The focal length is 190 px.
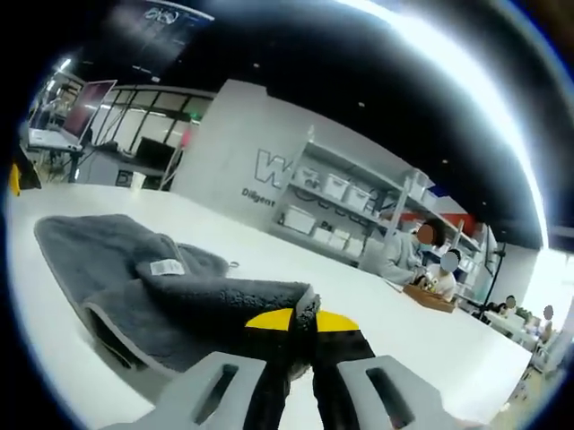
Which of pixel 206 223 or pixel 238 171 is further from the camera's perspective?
pixel 238 171

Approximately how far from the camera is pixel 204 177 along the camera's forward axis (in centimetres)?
249.0

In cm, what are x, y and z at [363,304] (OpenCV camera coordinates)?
(21.5, 26.5, 55.6)

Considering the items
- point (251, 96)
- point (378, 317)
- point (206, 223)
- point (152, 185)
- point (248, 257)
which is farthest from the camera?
point (251, 96)

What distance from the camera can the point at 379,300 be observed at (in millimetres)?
651

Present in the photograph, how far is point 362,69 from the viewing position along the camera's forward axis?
1541 mm

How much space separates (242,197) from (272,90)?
1.824m

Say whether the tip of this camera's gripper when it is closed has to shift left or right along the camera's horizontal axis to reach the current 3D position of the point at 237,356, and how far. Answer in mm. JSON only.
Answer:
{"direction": "left", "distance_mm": 35}

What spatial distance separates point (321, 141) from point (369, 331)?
110.21 inches

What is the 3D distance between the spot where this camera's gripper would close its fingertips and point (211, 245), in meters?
0.471

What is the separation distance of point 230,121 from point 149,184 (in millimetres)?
1538

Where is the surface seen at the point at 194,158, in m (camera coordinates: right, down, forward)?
(-1.541, -0.973, 2.396)

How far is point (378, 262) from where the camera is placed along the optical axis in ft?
4.098

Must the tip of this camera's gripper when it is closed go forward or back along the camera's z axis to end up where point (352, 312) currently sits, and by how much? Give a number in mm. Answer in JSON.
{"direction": "forward", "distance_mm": 333}

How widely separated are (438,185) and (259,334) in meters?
4.199

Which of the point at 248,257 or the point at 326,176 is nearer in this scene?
the point at 248,257

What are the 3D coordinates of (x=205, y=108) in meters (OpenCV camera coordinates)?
(-1.746, -2.177, 2.801)

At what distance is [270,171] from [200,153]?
1.114 m

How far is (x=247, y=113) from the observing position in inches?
97.73

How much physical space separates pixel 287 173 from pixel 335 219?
1012 mm

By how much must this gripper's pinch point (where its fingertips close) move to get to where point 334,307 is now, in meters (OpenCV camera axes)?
(0.085, 0.164, 0.327)

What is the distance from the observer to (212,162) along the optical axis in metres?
2.484

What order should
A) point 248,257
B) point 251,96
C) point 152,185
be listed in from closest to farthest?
point 248,257 < point 152,185 < point 251,96

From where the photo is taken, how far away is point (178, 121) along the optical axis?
9.084ft

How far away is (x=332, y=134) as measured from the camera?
2.728 m

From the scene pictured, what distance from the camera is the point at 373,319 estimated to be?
453 mm
